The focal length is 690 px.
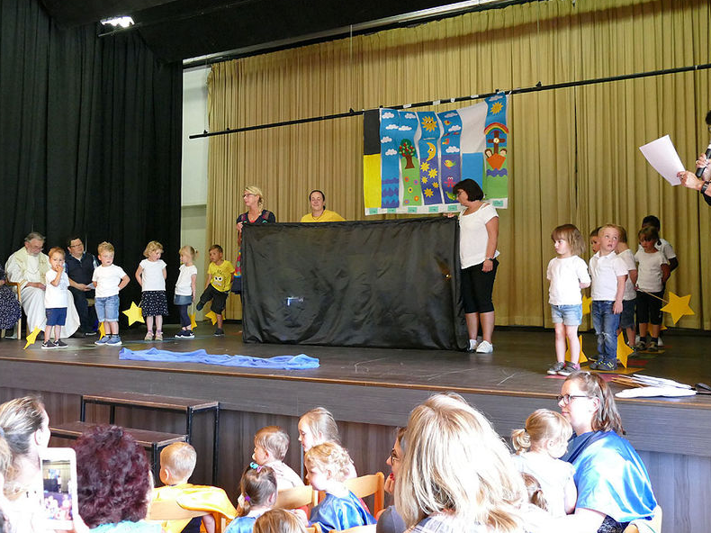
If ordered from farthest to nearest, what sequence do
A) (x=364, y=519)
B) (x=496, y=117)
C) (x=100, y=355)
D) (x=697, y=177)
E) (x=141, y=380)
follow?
1. (x=496, y=117)
2. (x=100, y=355)
3. (x=141, y=380)
4. (x=697, y=177)
5. (x=364, y=519)

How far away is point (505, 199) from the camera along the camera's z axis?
8274mm

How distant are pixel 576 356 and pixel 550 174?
511 cm

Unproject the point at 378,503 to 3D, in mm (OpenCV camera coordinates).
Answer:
(93, 957, 2789)

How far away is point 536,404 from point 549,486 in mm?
1073

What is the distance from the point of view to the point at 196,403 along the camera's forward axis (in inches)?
161

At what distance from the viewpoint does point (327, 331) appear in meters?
6.13

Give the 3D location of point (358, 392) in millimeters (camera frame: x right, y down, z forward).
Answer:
(17, 698, 3817)

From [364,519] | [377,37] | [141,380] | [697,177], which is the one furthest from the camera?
[377,37]

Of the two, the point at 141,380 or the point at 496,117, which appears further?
the point at 496,117

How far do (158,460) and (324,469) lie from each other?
1540mm

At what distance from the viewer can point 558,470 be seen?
7.56 feet

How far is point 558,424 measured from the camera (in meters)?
2.37

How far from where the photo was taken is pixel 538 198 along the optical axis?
29.4 ft

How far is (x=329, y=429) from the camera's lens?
114 inches

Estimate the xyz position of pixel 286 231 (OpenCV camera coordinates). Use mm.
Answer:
(-634, -319, 6375)

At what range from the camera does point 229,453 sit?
4243mm

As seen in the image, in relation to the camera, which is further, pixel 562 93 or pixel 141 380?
pixel 562 93

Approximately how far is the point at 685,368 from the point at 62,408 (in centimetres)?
432

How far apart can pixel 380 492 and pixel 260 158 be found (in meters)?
8.73

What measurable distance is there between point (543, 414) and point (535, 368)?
7.01 feet

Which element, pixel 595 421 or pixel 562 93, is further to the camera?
pixel 562 93

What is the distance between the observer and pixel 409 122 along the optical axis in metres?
8.71
